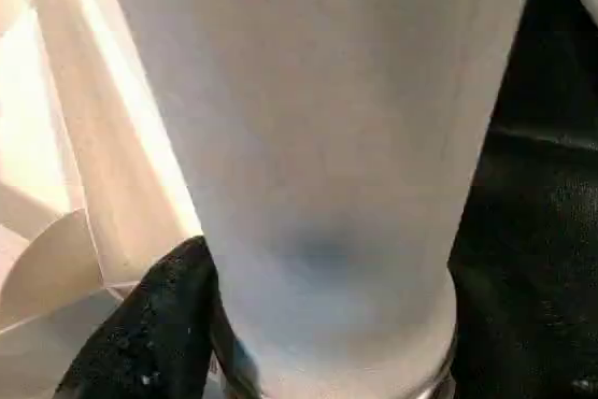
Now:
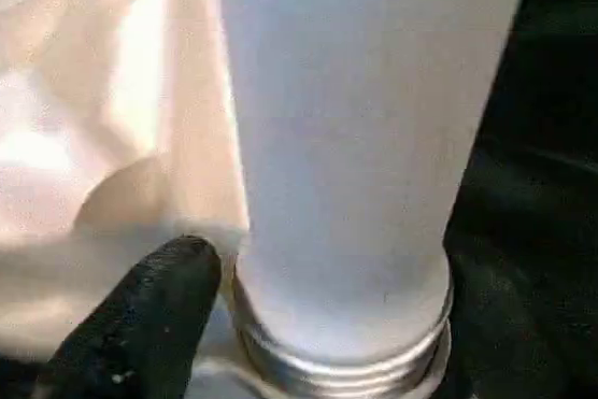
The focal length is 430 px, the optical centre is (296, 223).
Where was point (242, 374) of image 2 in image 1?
moved
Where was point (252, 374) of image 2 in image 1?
moved
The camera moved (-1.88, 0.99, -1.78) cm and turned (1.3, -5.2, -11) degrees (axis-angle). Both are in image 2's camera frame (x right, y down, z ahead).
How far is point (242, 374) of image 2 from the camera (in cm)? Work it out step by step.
In image 1: it moved, so can't triangulate
Estimated depth ≈ 9.0 cm
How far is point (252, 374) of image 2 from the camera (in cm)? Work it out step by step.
In image 1: it moved, so can't triangulate
Estimated depth ≈ 9.0 cm
